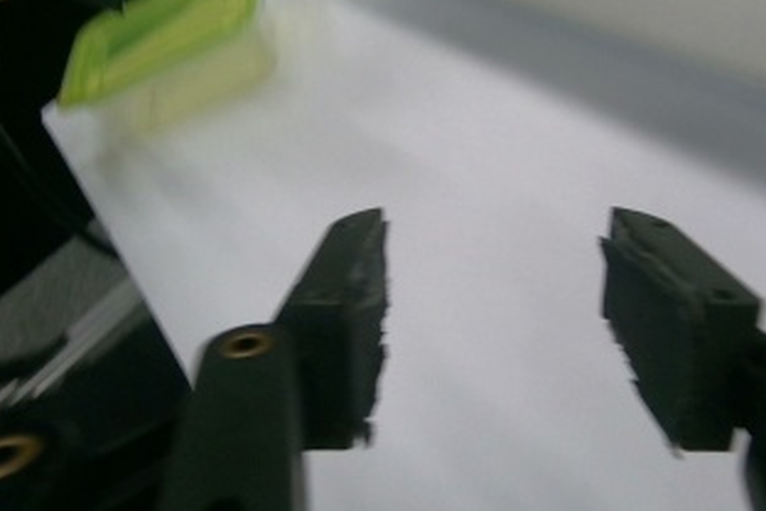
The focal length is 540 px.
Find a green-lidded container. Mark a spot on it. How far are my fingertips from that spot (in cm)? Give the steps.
Where the fingertips would meet: pixel (493, 251), depth ≈ 11.2 cm
Green-lidded container: pixel (163, 57), depth ≈ 34.6 cm
Ahead = object depth - fingertip depth = 34.6 - 11.2 = 23.4 cm
Right of the fingertips ≈ -19.6 cm
Down from the fingertips ≈ -11.3 cm
Straight-line distance = √(ahead² + right² + down²) = √(23.4² + (-19.6)² + (-11.3)²) = 32.5 cm
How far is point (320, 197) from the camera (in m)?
0.307
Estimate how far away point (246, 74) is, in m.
0.399
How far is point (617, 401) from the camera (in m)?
0.201
